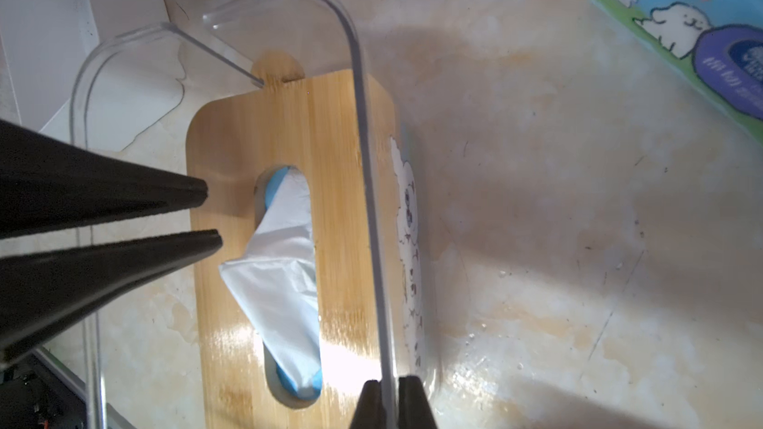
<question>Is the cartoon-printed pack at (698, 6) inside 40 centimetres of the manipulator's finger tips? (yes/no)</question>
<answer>Yes</answer>
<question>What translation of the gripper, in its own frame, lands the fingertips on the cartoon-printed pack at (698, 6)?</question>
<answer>Right: 10.1 centimetres, then up: 10.4 centimetres, then forward: 5.9 centimetres</answer>
